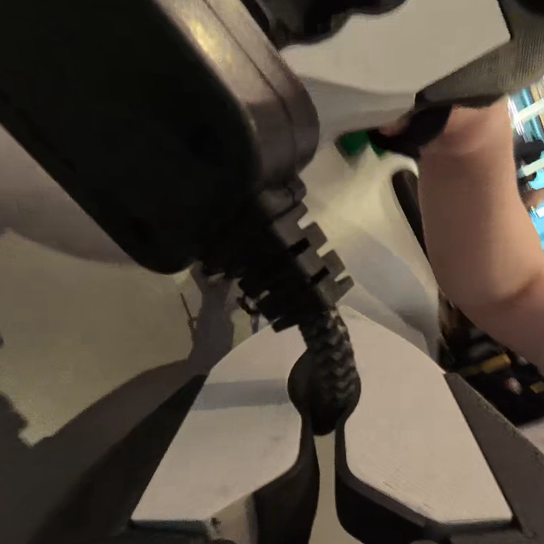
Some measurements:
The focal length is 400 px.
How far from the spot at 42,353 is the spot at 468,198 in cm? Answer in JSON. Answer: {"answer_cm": 29.1}
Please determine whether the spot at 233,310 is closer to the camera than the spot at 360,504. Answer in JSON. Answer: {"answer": false}
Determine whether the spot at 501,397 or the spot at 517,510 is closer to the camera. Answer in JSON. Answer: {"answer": "spot at 517,510"}
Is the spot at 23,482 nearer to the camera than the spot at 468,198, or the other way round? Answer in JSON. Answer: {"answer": "spot at 23,482"}
